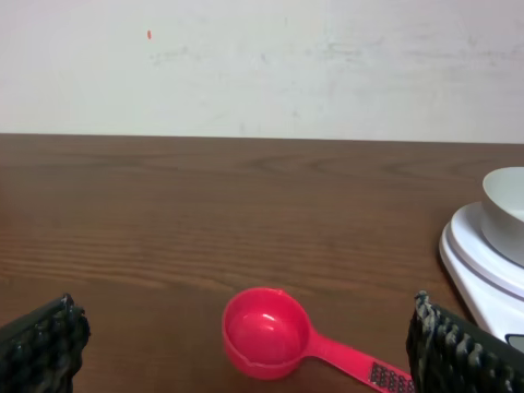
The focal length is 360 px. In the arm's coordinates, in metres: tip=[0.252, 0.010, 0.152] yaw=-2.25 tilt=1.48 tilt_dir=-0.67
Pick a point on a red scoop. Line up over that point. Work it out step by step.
Red scoop: at (266, 332)
Spot straight below the gripper: below the picture
Error right in the picture ≈ 0.011 m
Error up in the picture ≈ 0.115 m
Picture right, in the arm's axes = (cos(yaw), sin(yaw)) = (cos(-2.25), sin(-2.25)) = (-0.628, -0.778)
Picture up, in the arm's axes = (-sin(yaw), cos(yaw)) = (0.778, -0.628)
Move = error right × picture right + error up × picture up = 0.011 × (-0.628, -0.778) + 0.115 × (0.778, -0.628) = (0.083, -0.081) m
Target = tip + move = (0.252, 0.010) + (0.083, -0.081) = (0.335, -0.071) m
Distance to move = √(0.083² + (-0.081)²) = 0.116 m
Lined up already (within 0.02 m)? 0.116 ≥ 0.02, so no
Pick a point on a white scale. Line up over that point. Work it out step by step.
White scale: at (493, 277)
Spot straight below the gripper: below the picture
Error right in the picture ≈ 0.196 m
Error up in the picture ≈ 0.146 m
Picture right, in the arm's axes = (cos(yaw), sin(yaw)) = (cos(-2.25), sin(-2.25)) = (-0.628, -0.778)
Picture up, in the arm's axes = (-sin(yaw), cos(yaw)) = (0.778, -0.628)
Move = error right × picture right + error up × picture up = 0.196 × (-0.628, -0.778) + 0.146 × (0.778, -0.628) = (-0.010, -0.244) m
Target = tip + move = (0.252, 0.010) + (-0.010, -0.244) = (0.242, -0.234) m
Distance to move = √((-0.010)² + (-0.244)²) = 0.244 m
Lined up already (within 0.02 m)? 0.244 ≥ 0.02, so no
